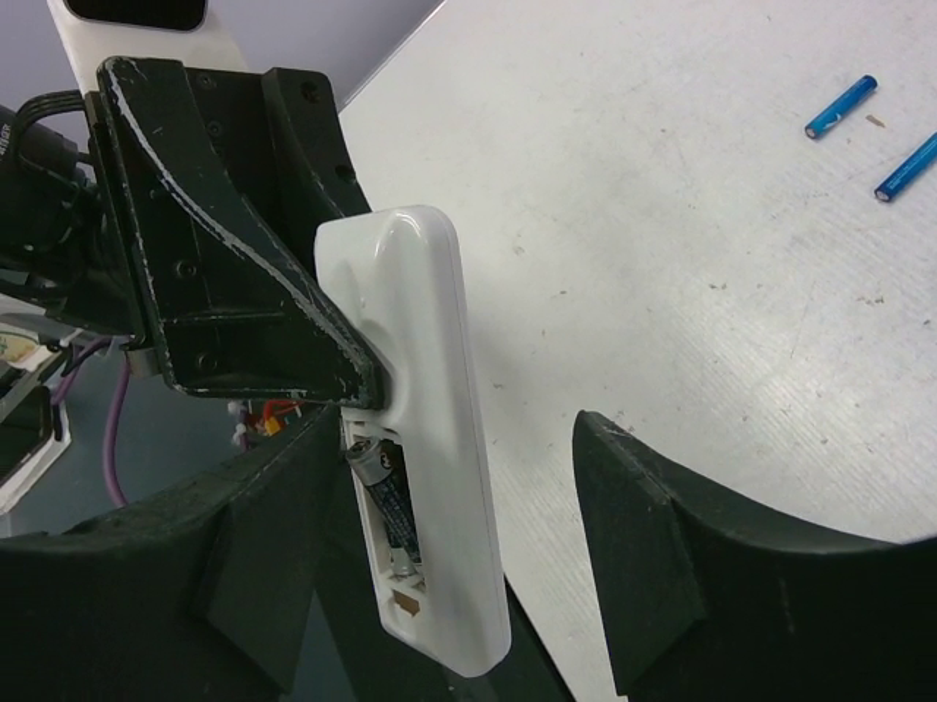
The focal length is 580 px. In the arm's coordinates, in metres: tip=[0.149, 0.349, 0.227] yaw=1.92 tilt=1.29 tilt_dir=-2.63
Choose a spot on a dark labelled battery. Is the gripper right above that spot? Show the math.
Dark labelled battery: at (372, 464)
Going straight down, the gripper lands at: (454, 421)
Gap right in the image ≈ -0.025 m
Gap up in the image ≈ -0.009 m
Image right, in the arm's axes = (cos(yaw), sin(yaw)) = (cos(1.92), sin(1.92)) = (-0.342, 0.940)
Image up, in the arm's axes = (-sin(yaw), cos(yaw)) = (-0.940, -0.342)
Move = gap right * image right + gap up * image up = -0.025 * (-0.342, 0.940) + (-0.009) * (-0.940, -0.342) = (0.017, -0.020) m
Target = tip + move = (0.149, 0.349) + (0.017, -0.020) = (0.166, 0.329) m
Distance to move = sqrt(0.017^2 + (-0.020)^2) = 0.026 m
Lined up (within 0.02 m)? 0.026 >= 0.02, so no
